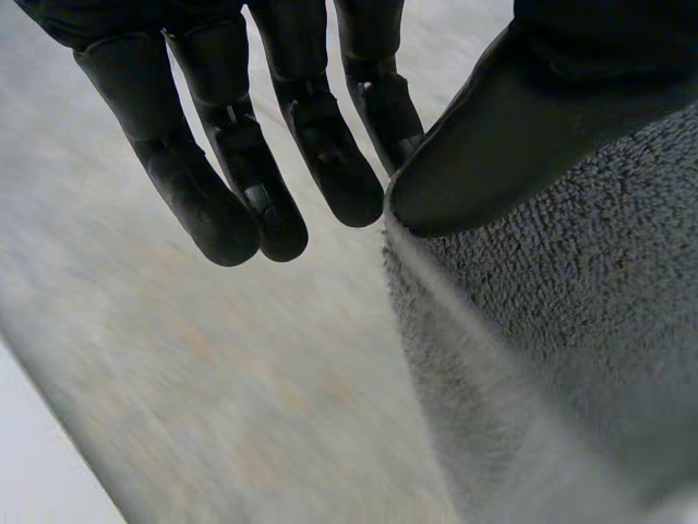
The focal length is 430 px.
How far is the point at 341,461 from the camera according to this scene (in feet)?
1.804

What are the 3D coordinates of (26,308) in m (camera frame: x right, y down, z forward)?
(-0.532, 0.071, 0.698)

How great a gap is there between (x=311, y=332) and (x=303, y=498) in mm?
213

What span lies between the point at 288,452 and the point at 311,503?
0.224ft

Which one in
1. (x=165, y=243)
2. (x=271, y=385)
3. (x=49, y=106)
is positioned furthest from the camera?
(x=49, y=106)

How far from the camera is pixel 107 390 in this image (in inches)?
24.87

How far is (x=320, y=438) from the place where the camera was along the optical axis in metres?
0.562

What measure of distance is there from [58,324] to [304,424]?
436 mm

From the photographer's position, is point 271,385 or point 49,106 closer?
point 271,385

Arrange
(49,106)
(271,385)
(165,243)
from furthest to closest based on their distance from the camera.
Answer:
(49,106), (165,243), (271,385)

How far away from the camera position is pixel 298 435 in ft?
1.864

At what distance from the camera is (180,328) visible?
2.104 ft

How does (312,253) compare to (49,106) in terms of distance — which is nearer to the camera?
(312,253)

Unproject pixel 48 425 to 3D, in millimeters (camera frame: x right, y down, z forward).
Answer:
(-436, 231, 613)

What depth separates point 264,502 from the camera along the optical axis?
0.550m

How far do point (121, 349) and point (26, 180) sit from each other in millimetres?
402

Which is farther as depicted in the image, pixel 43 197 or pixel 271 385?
pixel 43 197

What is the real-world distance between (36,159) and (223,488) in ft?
2.253

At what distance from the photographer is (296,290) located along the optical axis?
2.062ft

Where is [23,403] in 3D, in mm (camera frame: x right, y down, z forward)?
(-480, 203, 623)

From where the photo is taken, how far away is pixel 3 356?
66.1 cm

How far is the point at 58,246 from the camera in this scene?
725mm

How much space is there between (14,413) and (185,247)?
33.6 cm
